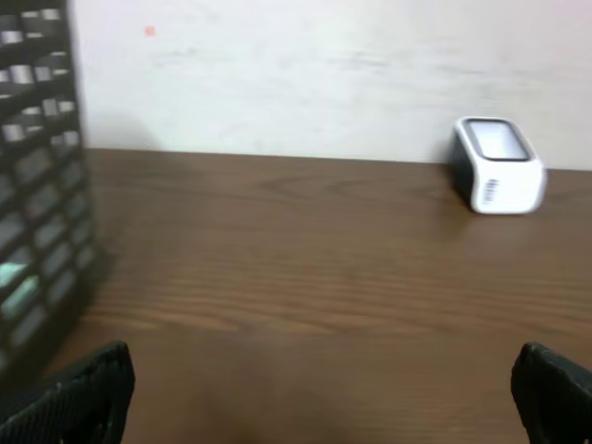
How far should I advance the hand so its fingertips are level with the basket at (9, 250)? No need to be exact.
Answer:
11cm along the approach axis.
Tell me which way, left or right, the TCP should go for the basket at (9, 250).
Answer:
Left, no doubt.
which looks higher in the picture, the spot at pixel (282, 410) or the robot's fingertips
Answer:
In the picture, the robot's fingertips appear higher than the spot at pixel (282, 410).
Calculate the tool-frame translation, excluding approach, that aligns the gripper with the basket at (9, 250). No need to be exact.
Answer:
It's 17cm to the left and 4cm down in the gripper's frame.
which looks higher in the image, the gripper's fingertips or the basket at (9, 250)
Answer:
In the image, the basket at (9, 250) appears higher than the gripper's fingertips.
